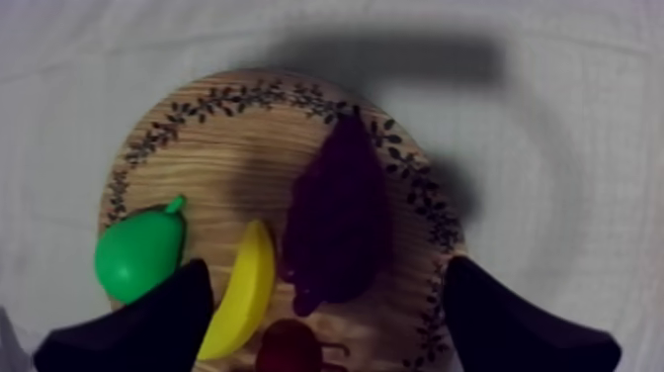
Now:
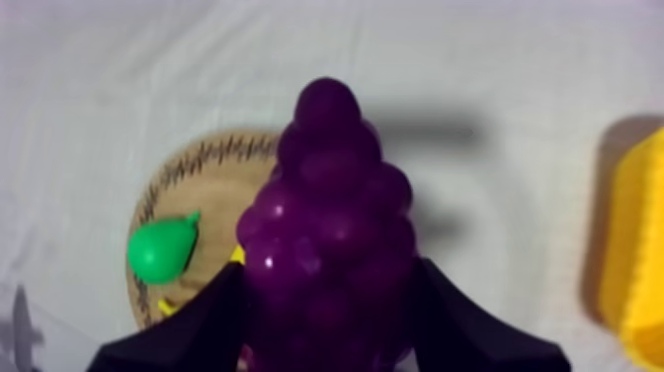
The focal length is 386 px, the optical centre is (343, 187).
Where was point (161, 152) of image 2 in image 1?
[123, 123]
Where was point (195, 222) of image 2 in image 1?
[179, 210]
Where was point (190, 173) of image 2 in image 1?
[163, 145]
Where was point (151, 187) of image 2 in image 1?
[116, 171]
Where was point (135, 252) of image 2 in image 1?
[106, 267]
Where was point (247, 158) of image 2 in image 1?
[238, 114]
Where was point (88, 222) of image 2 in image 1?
[53, 225]
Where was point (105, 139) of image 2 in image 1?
[55, 119]
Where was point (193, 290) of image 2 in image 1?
hidden
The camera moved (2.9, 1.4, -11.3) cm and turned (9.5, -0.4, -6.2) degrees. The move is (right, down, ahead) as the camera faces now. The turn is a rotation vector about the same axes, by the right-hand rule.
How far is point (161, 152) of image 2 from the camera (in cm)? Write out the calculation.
Same point in image 1: (123, 123)
Lens distortion: too large to triangulate
Depth by eye ≈ 41.2 cm
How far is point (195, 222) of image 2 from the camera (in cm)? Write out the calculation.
Same point in image 1: (179, 210)
Lens distortion: too large to triangulate
Depth by eye ≈ 39.4 cm
